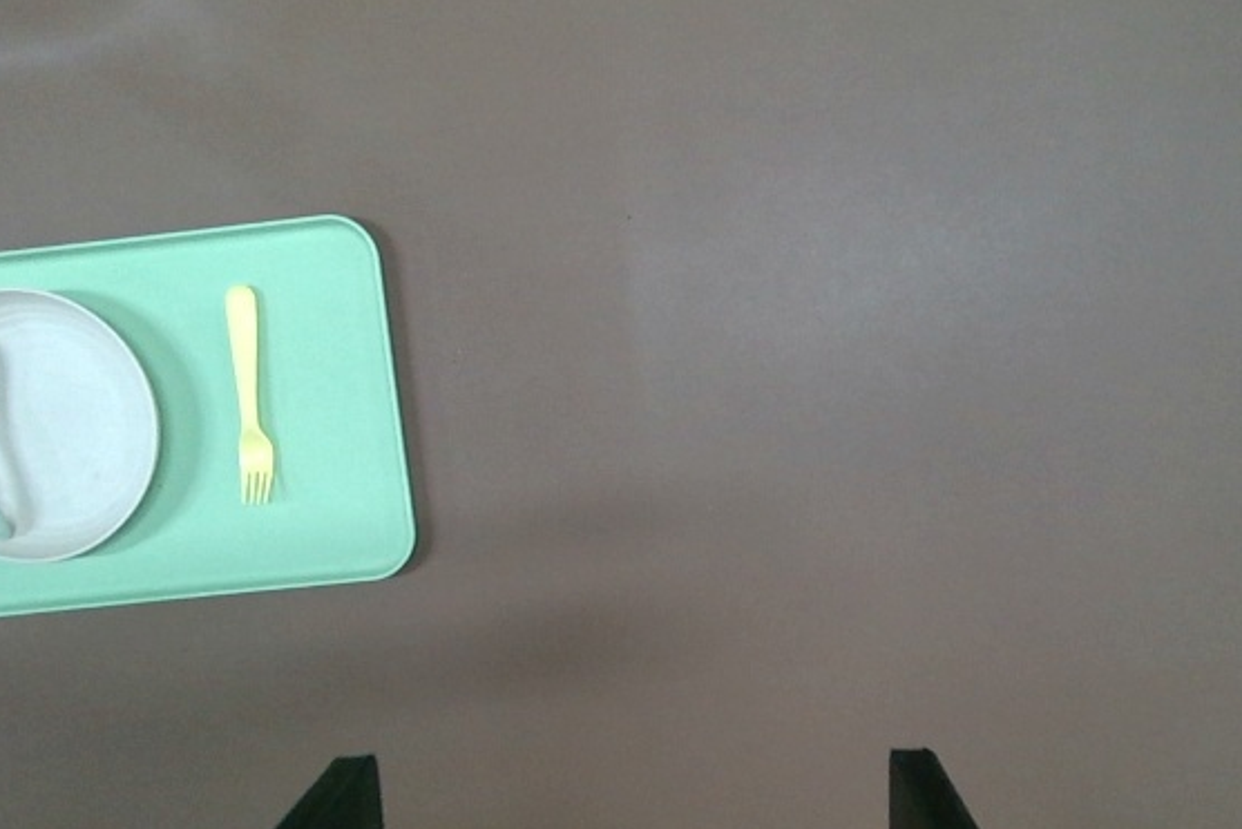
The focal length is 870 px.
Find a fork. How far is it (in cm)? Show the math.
Location: (249, 392)
Endpoints: (242, 284), (259, 502)
Size in pixels = sqrt((259 - 242)^2 + (502 - 284)^2) = 219 px
Actual size ≈ 16.0 cm
Depth = focal length * actual size / size in pixels = 870 * 16.0 / 219 = 63.6 cm
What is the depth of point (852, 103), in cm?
60.2
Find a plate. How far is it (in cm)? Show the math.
Location: (74, 459)
Endpoints: (67, 300), (67, 559)
Size in pixels = 559 - 300 = 259 px
Actual size ≈ 18.9 cm
Depth = focal length * actual size / size in pixels = 870 * 18.9 / 259 = 63.5 cm
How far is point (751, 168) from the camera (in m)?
0.609
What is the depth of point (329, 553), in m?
0.641
